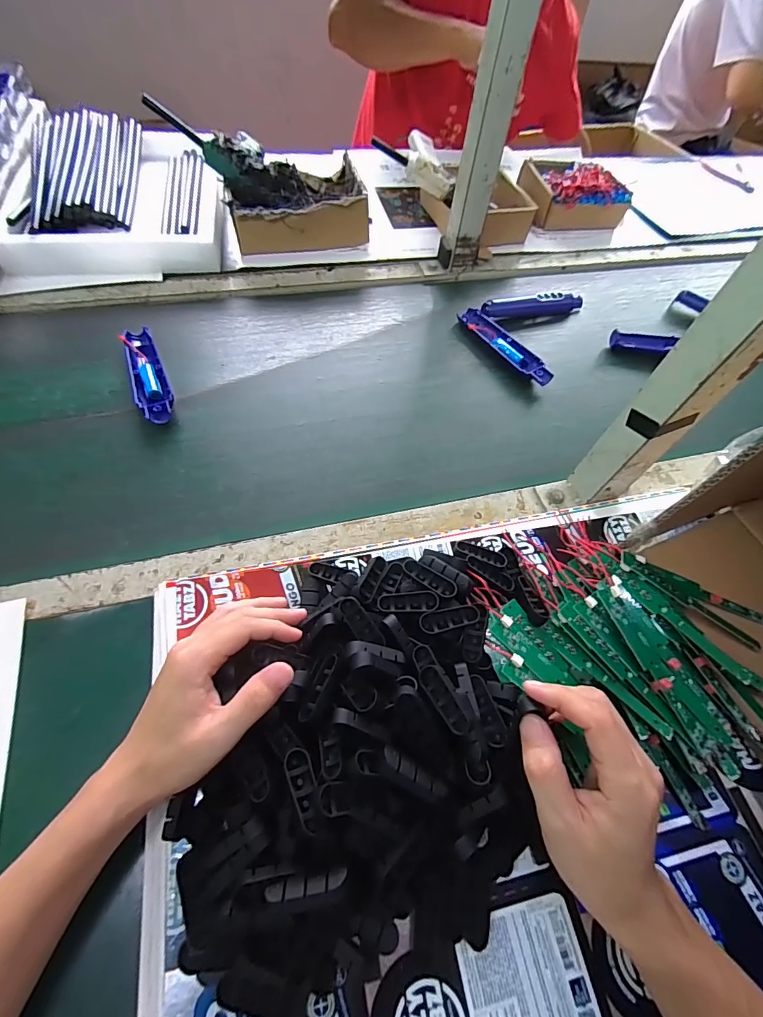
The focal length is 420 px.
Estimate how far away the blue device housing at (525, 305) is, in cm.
64.9
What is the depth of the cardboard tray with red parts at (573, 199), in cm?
80.0
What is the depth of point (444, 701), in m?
0.283
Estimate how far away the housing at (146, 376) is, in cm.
50.9
